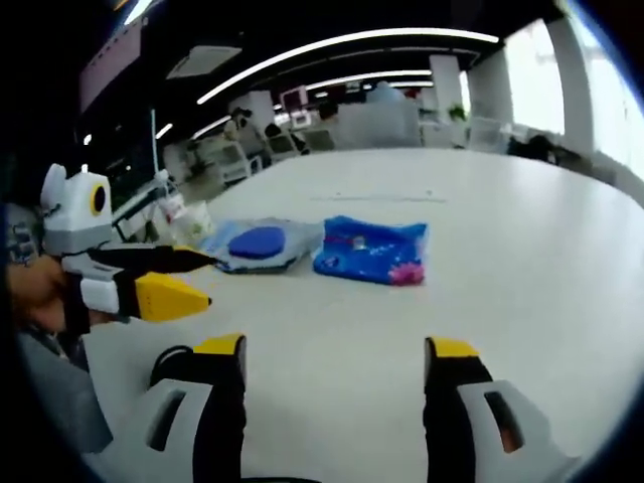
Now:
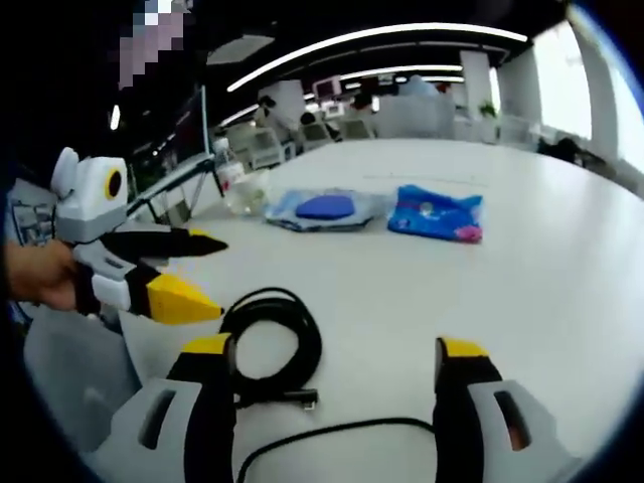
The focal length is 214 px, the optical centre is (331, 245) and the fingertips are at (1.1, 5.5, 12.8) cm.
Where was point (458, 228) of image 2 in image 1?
[393, 268]
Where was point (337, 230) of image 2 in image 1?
[263, 272]
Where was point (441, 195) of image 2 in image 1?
[376, 225]
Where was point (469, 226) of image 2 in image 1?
[408, 264]
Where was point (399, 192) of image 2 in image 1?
[327, 226]
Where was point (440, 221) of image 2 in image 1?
[373, 259]
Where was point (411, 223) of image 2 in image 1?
[339, 263]
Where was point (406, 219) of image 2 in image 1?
[334, 258]
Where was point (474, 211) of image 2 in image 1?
[417, 243]
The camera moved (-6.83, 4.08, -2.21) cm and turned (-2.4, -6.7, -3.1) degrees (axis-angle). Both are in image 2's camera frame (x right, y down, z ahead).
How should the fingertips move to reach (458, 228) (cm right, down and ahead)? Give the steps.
In image 1: (393, 268)
Lens distortion: too large to triangulate
Depth by eye ~ 23.8 cm
Right of the camera ~ 16.1 cm
Down from the camera ~ -2.1 cm
Offset = (right, down, depth) - fingertips = (16.1, -2.1, 23.8) - (1.1, 5.5, 12.8) = (15.0, -7.6, 11.0) cm
Would the fingertips close on that exact spot? no
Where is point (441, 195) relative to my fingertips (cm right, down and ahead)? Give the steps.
In image 1: (376, 225)
Lens distortion: too large to triangulate
Depth by eye ~ 27.1 cm
Right of the camera ~ 15.6 cm
Down from the camera ~ -7.1 cm
Offset = (right, down, depth) - fingertips = (15.6, -7.1, 27.1) - (1.1, 5.5, 12.8) = (14.5, -12.6, 14.3) cm
Would the fingertips close on that exact spot? no
